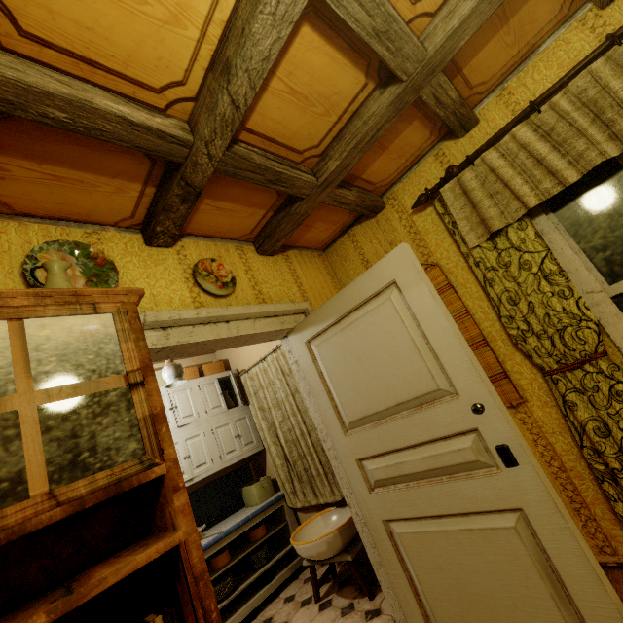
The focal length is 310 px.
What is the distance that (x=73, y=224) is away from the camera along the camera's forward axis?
169 cm

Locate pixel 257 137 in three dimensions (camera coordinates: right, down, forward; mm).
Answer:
(-292, -940, 1685)

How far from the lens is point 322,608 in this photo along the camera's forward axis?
106 inches

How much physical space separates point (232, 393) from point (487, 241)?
3635mm

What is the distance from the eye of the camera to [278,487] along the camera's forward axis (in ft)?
13.0

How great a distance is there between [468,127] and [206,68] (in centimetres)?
178

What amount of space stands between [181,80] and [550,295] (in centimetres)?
222

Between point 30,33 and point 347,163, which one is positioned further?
point 347,163

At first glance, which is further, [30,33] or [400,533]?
[400,533]

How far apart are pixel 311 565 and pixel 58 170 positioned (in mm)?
3452

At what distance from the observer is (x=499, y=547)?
1466 millimetres

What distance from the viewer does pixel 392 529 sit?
1.87 meters

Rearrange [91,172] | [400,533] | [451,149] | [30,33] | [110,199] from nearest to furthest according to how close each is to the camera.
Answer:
[30,33]
[91,172]
[110,199]
[400,533]
[451,149]

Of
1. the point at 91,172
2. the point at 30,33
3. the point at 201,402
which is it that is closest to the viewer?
the point at 30,33

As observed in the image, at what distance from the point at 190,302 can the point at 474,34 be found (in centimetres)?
216

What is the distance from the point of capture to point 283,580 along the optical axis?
330cm

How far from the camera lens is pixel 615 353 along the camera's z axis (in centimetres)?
178

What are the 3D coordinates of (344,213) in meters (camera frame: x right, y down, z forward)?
(0.29, -0.86, 2.73)

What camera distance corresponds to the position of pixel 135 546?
40.3 inches

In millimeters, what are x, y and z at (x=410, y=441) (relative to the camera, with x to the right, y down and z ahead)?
(552, 726, 1741)

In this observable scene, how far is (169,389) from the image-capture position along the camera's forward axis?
3.64 m

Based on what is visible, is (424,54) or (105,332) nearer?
(105,332)

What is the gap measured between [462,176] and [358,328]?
1.26 metres
